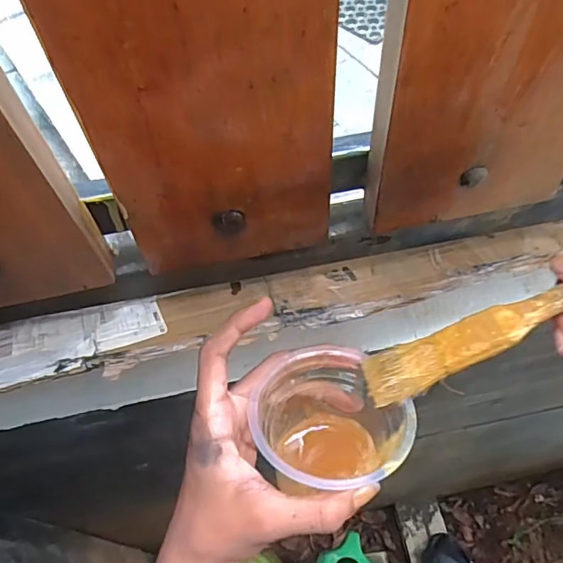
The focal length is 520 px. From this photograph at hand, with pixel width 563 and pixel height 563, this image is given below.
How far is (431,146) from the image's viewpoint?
1.046ft

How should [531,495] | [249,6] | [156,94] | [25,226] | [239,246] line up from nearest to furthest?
[249,6] < [156,94] < [25,226] < [239,246] < [531,495]

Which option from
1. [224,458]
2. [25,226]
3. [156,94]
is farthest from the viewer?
[25,226]

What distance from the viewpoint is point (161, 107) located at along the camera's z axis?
260 millimetres

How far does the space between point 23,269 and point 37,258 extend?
0.02 metres

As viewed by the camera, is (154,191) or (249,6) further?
(154,191)

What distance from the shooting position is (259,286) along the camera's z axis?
420mm

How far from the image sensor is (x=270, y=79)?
25.9cm

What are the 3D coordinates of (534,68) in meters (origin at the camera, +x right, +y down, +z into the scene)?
(0.140, -0.118, 0.285)

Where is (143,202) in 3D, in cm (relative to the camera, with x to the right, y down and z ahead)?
(-8.4, -4.8, 31.2)

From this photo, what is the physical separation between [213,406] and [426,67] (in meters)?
0.21

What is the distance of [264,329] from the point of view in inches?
14.88

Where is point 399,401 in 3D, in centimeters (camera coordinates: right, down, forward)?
(6.6, 6.7, 28.7)

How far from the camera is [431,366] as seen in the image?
11.07 inches

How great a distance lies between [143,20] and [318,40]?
0.264ft

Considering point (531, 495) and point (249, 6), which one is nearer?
point (249, 6)

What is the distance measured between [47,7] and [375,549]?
1.51m

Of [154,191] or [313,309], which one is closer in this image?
[154,191]

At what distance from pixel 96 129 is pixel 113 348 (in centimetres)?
16.8

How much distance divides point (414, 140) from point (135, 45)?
0.544ft

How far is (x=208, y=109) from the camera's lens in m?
0.27

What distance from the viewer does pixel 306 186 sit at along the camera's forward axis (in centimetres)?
33.0

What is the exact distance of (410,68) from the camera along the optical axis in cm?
26.6
